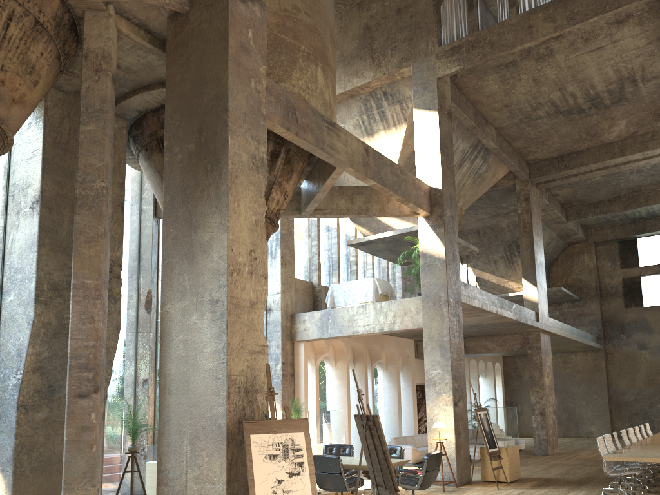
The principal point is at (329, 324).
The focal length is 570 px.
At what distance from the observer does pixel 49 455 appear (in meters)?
8.04

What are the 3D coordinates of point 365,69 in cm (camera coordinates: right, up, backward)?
(85, 617, -1374)

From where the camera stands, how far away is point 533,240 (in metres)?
18.2

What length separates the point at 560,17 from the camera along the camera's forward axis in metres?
11.1

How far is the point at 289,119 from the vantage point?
8.46 m

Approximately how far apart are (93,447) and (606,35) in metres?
12.8

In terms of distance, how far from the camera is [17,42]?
20.3ft

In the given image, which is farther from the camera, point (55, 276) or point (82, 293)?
point (55, 276)

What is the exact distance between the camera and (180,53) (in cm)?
676

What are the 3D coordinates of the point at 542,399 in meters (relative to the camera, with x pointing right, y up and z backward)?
(6.58, -2.35, -17.55)

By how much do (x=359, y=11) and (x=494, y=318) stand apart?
845 centimetres

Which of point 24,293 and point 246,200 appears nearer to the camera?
point 246,200

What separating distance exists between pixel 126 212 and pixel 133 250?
27.0 ft

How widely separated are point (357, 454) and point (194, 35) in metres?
12.7

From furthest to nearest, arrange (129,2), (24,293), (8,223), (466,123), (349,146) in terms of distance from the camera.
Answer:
(466,123), (349,146), (8,223), (24,293), (129,2)

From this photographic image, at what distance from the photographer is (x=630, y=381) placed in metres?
24.6

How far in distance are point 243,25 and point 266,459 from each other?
4.84 metres

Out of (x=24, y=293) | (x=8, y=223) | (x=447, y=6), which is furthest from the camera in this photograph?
(x=447, y=6)

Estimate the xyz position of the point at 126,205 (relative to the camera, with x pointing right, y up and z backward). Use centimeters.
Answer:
(-1629, 949, -4523)

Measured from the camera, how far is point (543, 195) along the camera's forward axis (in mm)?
20214

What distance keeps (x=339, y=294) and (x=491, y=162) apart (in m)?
7.01

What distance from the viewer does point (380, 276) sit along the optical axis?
19.2 metres

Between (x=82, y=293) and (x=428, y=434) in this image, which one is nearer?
(x=82, y=293)
